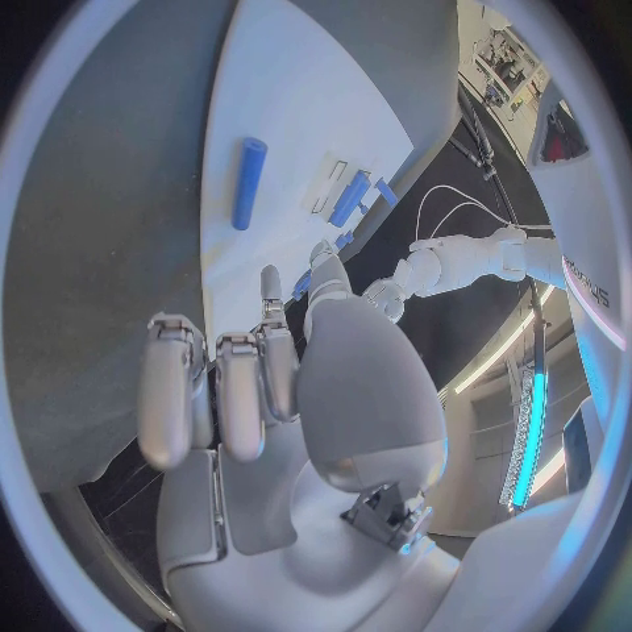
nearer item, the surface at (408, 324) vs the surface at (448, 199) - the surface at (448, 199)
pixel of the rod - (248, 183)
the surface at (178, 178) depth estimate - 67mm
